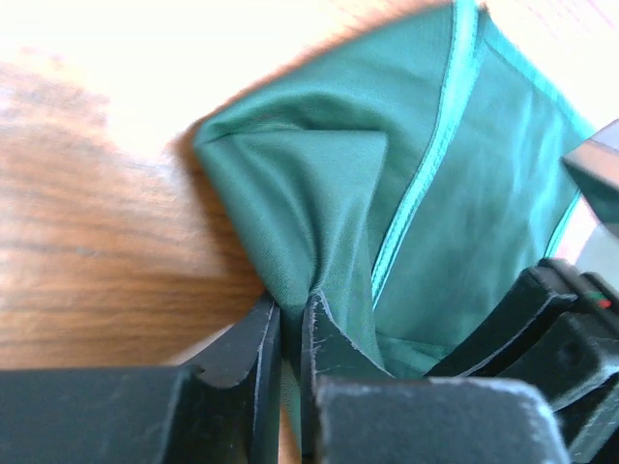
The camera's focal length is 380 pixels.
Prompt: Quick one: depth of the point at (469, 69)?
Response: Approx. 173 mm.

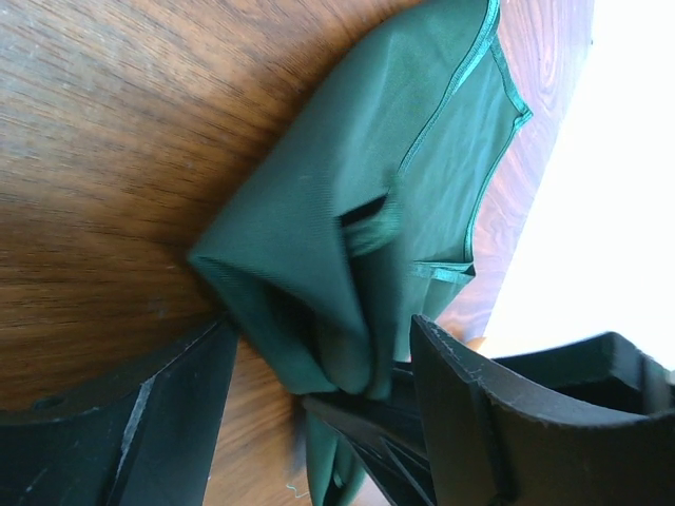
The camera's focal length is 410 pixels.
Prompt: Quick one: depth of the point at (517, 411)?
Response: Approx. 66 mm.

